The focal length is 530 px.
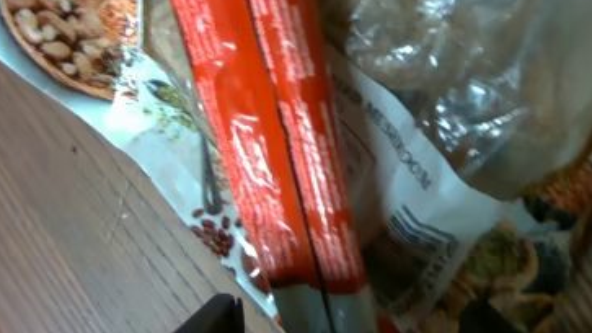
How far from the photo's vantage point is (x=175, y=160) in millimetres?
124

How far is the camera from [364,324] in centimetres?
9.2

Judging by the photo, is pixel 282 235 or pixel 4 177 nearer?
pixel 282 235

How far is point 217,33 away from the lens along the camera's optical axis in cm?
8.3

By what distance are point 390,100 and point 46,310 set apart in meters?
0.182

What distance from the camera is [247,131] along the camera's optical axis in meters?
0.087

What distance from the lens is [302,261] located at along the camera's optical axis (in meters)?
0.091

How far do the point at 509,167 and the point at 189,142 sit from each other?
69mm

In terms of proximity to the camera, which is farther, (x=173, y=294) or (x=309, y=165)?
(x=173, y=294)

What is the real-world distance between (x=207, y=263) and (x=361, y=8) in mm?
104

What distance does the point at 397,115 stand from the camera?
0.295ft

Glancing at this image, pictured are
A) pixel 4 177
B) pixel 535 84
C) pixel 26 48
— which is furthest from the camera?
pixel 4 177

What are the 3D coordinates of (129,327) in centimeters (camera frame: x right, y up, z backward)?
(-5.7, -5.6, -19.6)

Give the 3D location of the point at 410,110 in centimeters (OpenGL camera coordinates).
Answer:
(2.0, 1.0, -9.0)

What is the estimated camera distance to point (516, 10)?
3.27 inches

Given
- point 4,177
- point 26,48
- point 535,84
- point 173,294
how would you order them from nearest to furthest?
point 535,84, point 26,48, point 173,294, point 4,177

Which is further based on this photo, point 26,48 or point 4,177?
point 4,177

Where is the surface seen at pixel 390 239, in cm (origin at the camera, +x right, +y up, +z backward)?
(1.7, -1.3, -9.5)

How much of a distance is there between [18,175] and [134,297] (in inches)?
2.48

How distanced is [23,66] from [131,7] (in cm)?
2.7

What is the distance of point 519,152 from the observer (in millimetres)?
85

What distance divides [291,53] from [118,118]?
0.058m

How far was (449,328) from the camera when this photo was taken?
3.97 inches
